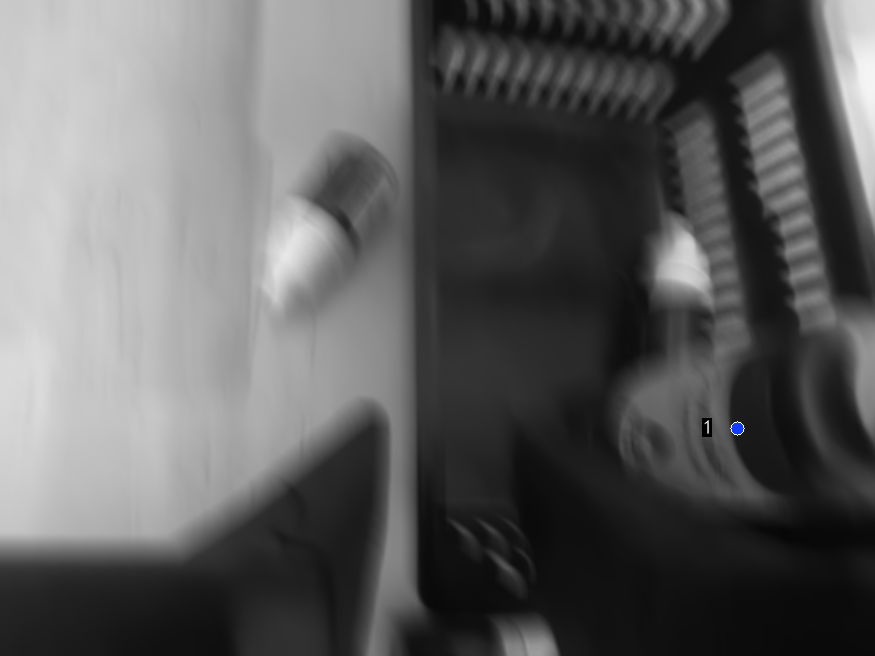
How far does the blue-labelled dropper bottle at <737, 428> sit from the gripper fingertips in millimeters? 51
